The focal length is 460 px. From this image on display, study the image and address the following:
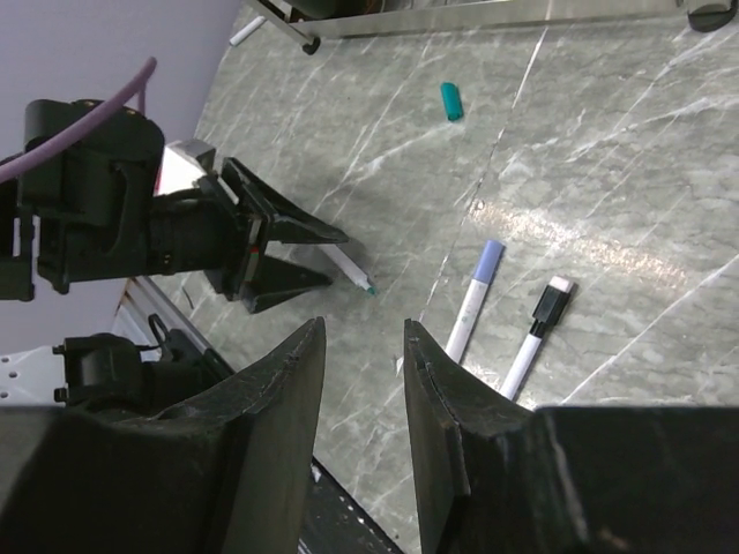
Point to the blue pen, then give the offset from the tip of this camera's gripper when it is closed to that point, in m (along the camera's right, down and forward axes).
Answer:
(473, 302), offset (0.072, 0.001, 0.169)

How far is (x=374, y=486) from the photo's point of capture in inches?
13.98

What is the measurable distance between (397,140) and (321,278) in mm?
143

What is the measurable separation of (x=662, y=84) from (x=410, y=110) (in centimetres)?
19.5

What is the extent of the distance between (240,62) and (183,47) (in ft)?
0.342

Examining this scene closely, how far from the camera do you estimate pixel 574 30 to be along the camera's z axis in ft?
1.030

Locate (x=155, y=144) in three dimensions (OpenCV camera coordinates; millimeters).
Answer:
(-131, -76, 265)

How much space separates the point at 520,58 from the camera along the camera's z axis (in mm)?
338

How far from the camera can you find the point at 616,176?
279 mm

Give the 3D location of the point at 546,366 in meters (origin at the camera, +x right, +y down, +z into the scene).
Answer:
(0.107, 0.058, 0.287)

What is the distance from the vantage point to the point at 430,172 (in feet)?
1.229

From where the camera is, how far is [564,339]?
28.3 cm

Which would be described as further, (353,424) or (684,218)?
(353,424)

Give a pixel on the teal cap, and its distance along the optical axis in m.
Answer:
(450, 103), 0.362 m

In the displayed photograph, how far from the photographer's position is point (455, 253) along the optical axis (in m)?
0.345

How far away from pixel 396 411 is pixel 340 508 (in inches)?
3.86

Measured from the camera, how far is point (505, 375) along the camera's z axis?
0.995 ft

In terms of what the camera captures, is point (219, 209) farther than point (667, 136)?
Yes

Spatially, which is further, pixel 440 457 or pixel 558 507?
pixel 440 457
